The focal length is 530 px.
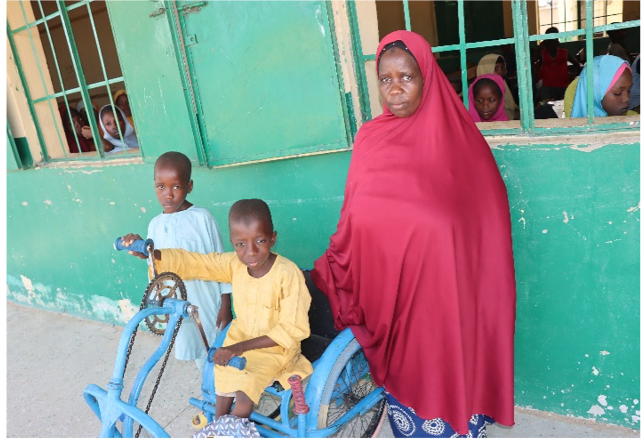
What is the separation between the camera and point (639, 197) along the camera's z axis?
213cm

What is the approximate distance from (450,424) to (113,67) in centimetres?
761

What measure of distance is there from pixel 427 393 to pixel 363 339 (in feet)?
1.09

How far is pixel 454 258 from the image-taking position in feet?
6.17

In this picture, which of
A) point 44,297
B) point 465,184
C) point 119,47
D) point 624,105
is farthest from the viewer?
point 44,297

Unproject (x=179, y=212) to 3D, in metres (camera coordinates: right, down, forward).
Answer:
(-0.71, -0.04, 2.62)

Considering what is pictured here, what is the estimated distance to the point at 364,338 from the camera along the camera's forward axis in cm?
220

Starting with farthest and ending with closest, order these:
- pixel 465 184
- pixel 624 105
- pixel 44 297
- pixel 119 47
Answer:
pixel 44 297, pixel 119 47, pixel 624 105, pixel 465 184

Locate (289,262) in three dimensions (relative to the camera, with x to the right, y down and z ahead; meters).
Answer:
(-0.14, 0.18, 2.21)

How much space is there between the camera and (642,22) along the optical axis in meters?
2.06

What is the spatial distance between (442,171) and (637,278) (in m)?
1.05

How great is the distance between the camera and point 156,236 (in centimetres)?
265

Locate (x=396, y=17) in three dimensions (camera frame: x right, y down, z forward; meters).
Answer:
(1.19, -3.22, 8.38)

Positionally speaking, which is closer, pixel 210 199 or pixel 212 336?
pixel 212 336

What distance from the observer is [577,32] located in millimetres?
2139

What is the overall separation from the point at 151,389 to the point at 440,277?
7.50 feet

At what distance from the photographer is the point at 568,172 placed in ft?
7.36

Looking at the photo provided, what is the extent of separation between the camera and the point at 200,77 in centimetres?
291

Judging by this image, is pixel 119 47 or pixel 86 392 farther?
pixel 119 47

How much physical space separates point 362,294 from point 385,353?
0.86 ft

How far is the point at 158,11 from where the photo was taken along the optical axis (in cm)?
284

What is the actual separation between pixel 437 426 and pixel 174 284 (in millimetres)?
1307

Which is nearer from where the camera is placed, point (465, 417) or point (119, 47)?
point (465, 417)
